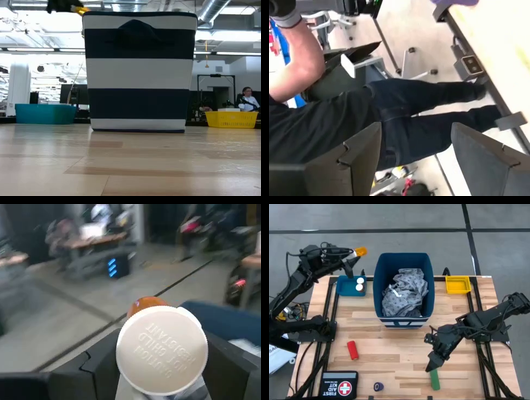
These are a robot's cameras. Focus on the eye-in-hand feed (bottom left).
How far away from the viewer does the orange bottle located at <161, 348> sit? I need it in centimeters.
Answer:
8.7
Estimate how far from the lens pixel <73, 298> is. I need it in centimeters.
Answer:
308.1
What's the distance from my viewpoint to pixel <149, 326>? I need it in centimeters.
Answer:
8.6
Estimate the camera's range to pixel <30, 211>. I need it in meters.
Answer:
3.592
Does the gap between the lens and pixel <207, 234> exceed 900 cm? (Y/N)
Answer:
N
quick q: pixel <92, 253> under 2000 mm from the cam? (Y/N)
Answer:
N
